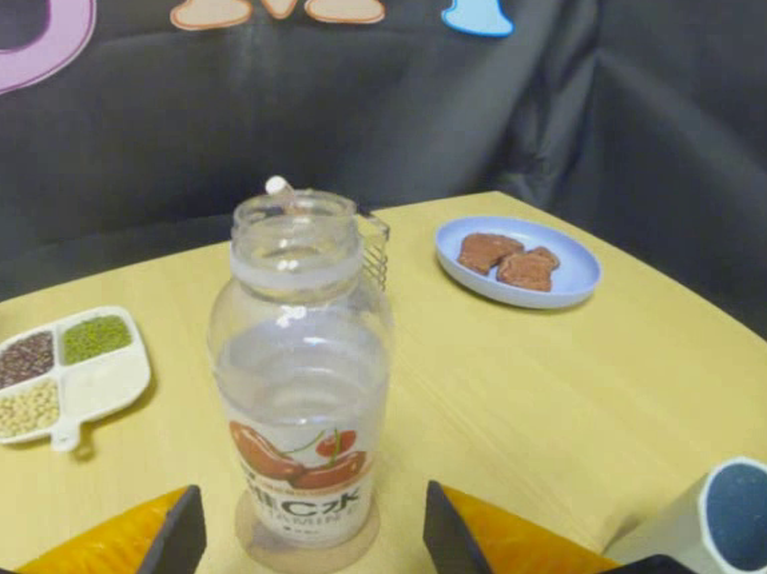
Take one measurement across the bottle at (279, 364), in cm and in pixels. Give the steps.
Physical span ≈ 5.3 cm
Edge pixels: (212, 361), (389, 371)
Span in pixels = √((389 − 212)² + (371 − 361)²) = 177 px
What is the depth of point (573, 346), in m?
0.350
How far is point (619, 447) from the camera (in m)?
0.247
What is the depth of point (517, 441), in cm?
26.5
